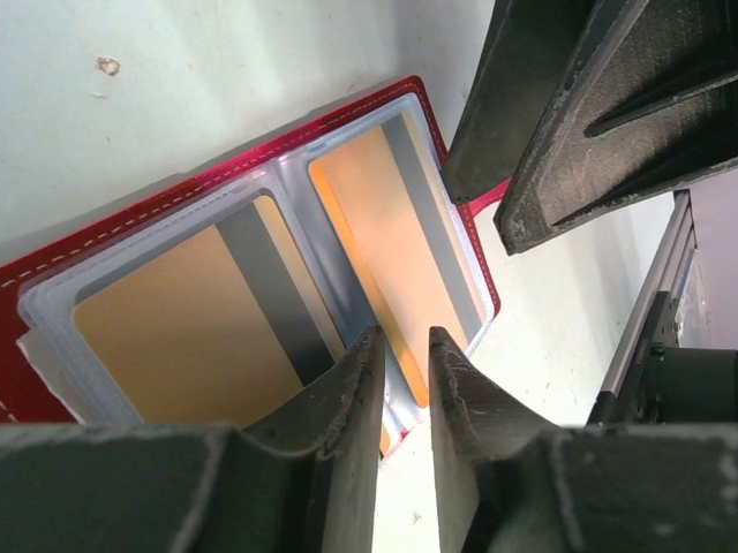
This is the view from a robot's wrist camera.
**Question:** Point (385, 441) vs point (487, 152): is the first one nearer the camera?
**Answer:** yes

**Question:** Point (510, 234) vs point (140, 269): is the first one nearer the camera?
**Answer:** no

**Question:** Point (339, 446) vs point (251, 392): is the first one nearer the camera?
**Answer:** yes

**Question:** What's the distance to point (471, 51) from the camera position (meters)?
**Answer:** Maybe 0.217 metres.

